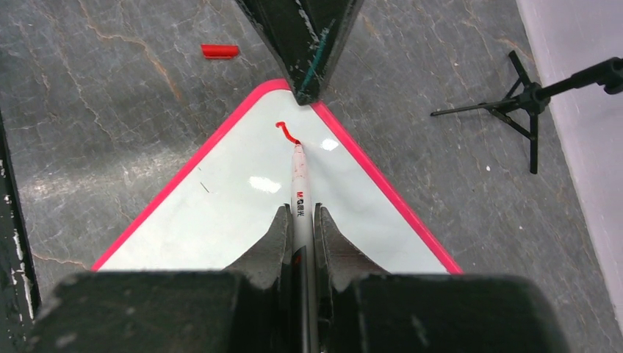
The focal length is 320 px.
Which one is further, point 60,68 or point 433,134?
point 433,134

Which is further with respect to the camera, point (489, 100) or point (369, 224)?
point (489, 100)

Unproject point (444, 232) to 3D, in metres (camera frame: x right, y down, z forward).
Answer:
(0.178, 0.073, 0.420)

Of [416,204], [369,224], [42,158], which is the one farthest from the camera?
[416,204]

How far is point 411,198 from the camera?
1.358 ft

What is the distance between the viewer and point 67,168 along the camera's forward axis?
0.320 m

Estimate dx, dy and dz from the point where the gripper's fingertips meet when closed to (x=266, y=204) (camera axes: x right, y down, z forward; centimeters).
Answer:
(-2.7, 0.1, 6.0)

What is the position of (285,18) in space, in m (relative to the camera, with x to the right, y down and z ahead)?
(-0.011, -0.071, 0.142)

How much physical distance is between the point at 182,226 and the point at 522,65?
1.615 feet

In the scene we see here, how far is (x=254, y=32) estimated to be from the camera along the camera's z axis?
15.27 inches

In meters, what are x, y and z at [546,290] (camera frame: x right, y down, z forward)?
(0.340, 0.161, 0.452)

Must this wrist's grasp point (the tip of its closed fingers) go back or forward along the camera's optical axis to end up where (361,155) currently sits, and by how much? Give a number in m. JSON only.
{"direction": "forward", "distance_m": 0.030}

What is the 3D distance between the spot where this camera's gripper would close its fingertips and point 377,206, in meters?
0.056

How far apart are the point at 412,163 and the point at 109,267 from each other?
35.8cm

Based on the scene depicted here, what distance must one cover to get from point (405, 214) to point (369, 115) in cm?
25.3

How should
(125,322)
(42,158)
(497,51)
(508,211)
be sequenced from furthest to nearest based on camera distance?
(497,51) > (508,211) > (42,158) > (125,322)

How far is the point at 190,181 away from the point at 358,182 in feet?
0.374

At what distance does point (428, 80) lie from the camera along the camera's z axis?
0.444 metres

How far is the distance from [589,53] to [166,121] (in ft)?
1.919

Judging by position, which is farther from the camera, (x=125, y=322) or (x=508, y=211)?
(x=508, y=211)

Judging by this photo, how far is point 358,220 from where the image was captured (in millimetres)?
194

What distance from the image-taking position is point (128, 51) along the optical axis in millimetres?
349

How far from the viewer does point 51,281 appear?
0.997 ft

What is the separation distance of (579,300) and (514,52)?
0.381m

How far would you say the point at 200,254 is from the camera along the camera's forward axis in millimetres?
243

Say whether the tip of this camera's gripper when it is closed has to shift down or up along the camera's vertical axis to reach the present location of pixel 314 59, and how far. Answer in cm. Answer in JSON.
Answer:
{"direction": "up", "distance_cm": 7.3}

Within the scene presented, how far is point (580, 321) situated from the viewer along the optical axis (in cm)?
46.0
